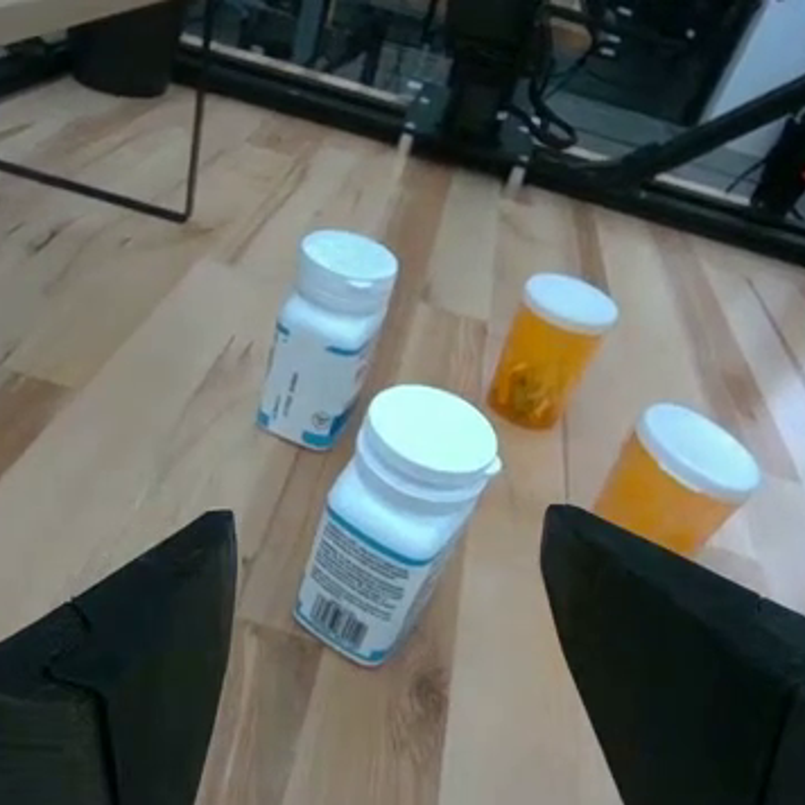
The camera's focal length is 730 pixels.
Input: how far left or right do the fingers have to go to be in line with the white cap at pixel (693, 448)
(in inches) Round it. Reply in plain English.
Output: Lining my fingers up with the white cap at pixel (693, 448) takes a sideways move of 5 inches to the right.
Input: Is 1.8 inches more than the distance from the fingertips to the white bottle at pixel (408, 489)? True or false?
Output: false
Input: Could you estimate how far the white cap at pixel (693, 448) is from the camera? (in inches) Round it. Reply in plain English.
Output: The z-distance from the camera to the white cap at pixel (693, 448) is 10 inches.
